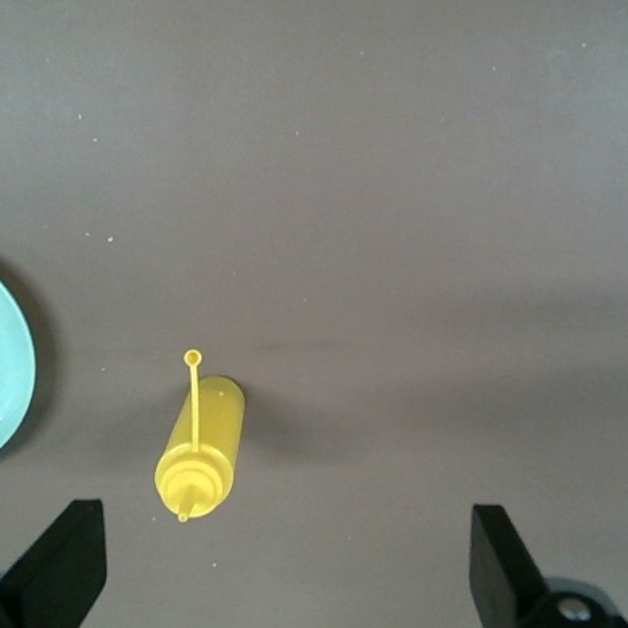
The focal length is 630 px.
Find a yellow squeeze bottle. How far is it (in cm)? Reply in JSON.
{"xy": [197, 464], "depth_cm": 37.2}
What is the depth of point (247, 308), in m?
0.50
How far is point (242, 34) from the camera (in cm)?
46.6
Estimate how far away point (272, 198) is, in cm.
48.9
